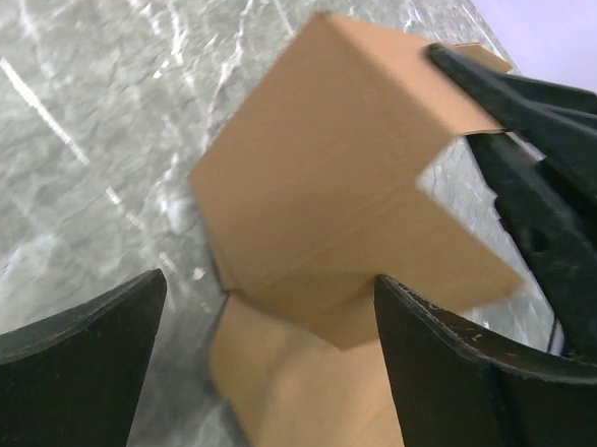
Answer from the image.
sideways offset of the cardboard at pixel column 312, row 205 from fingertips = right 16 millimeters
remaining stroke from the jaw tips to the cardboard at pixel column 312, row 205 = 19 millimeters
